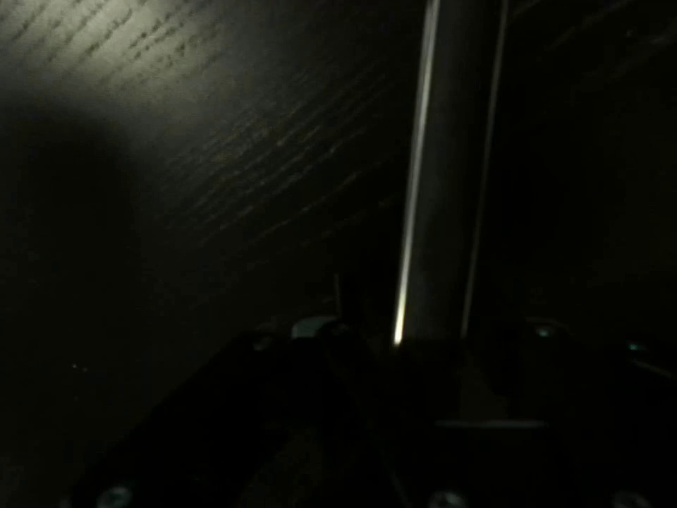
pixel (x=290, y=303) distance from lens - 190 millimeters
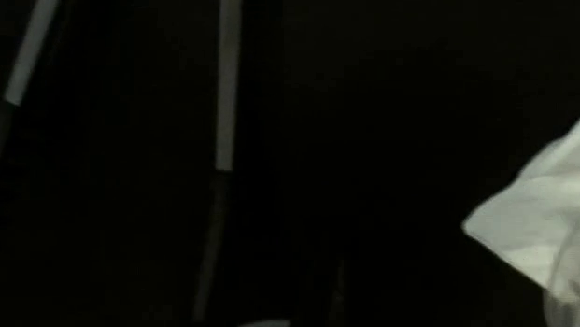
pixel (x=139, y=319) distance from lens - 411 millimeters
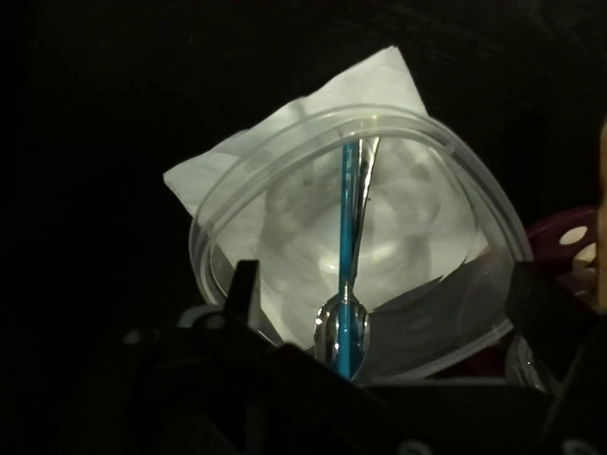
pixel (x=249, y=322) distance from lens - 129 millimeters
